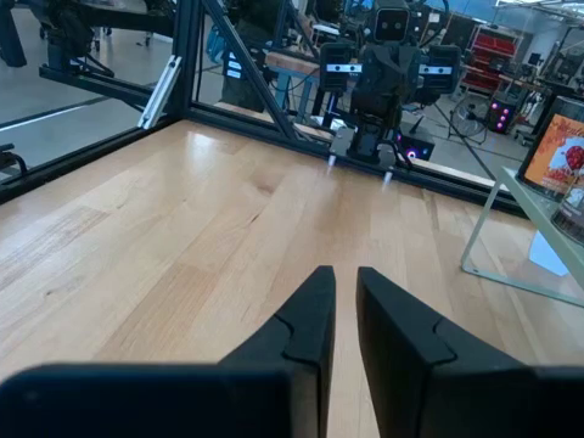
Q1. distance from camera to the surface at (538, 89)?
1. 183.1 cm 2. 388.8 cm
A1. 2.

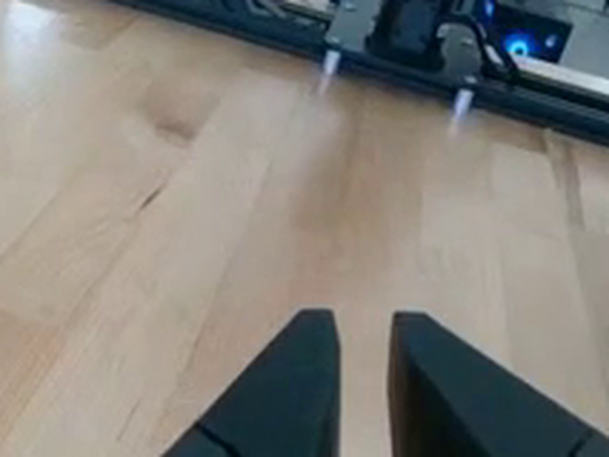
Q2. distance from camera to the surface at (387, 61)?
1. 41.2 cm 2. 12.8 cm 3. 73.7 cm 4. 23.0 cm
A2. 3.

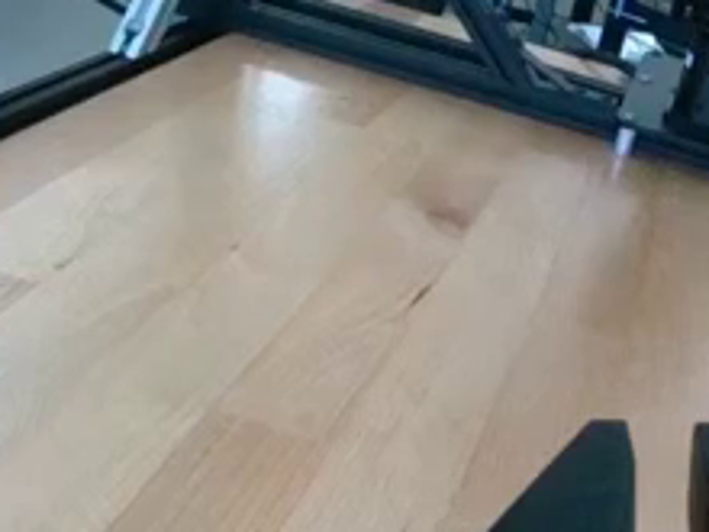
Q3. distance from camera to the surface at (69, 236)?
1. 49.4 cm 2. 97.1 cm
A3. 1.

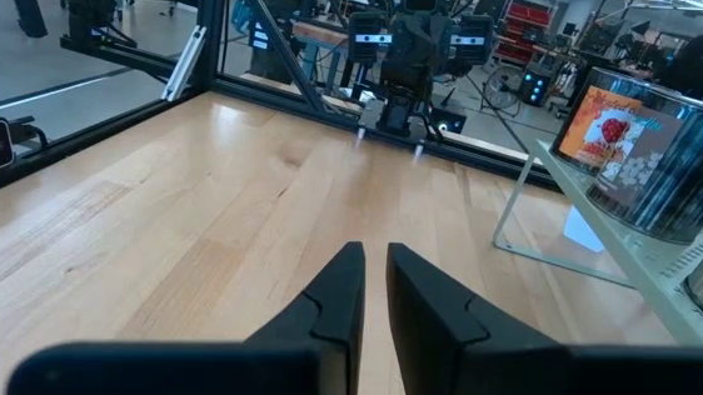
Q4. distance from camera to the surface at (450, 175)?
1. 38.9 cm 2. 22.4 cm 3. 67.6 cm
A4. 3.

